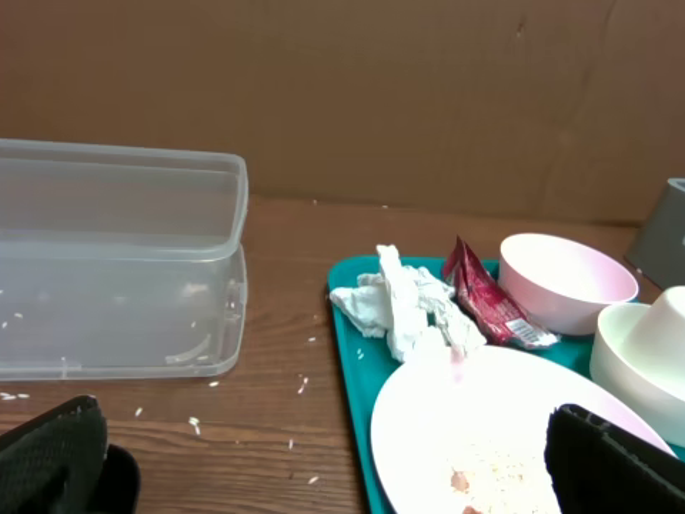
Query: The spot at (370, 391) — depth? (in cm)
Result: The depth is 32.8 cm.
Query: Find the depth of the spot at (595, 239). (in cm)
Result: 62.1 cm, roughly.
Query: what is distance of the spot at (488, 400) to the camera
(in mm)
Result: I'd say 318 mm.
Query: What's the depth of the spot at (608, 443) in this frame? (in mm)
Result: 77 mm.
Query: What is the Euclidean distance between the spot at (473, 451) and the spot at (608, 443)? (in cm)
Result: About 23.0 cm.
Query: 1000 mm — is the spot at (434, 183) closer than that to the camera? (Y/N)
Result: Y
